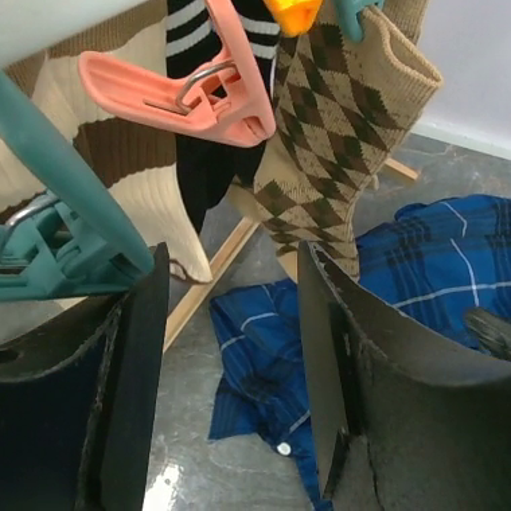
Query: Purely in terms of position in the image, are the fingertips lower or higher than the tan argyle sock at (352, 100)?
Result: lower
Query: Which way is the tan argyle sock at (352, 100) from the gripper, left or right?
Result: right
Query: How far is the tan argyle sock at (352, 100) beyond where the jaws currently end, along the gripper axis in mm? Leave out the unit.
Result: 118
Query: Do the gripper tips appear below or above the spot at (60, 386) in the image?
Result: above
